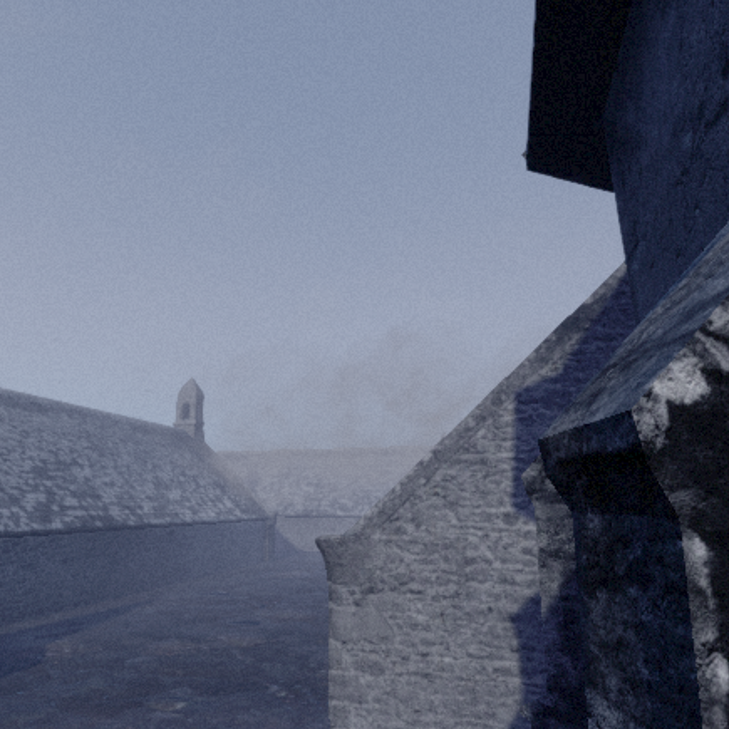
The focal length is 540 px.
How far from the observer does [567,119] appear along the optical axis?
5239 mm

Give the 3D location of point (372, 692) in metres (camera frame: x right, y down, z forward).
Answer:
(0.06, 4.95, 8.16)

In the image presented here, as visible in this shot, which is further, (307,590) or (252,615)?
(307,590)

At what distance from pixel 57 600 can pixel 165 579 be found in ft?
22.5

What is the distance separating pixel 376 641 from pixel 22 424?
21.3 m

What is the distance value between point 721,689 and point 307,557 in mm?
40768

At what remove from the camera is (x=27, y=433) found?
22325 mm

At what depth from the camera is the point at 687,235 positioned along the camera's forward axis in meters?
3.53

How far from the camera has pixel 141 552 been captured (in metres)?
23.1

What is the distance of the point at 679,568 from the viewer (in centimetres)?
142

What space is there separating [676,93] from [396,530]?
6.85m

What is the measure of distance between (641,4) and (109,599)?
954 inches

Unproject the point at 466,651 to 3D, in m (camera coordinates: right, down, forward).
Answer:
(1.42, 4.20, 8.11)

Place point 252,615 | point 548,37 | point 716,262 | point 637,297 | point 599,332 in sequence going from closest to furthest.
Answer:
point 716,262
point 548,37
point 637,297
point 599,332
point 252,615

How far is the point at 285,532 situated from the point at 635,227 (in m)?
44.9

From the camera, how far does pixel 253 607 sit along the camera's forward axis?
20092 mm

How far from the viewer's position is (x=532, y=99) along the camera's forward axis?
4812mm

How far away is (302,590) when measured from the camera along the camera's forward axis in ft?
79.6

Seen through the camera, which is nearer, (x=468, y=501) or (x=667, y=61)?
(x=667, y=61)

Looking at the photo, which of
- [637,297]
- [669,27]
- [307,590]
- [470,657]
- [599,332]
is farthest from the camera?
[307,590]

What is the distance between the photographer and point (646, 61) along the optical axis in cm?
399

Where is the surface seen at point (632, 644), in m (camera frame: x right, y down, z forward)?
(0.73, 0.79, 1.62)

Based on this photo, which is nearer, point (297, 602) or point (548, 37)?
point (548, 37)
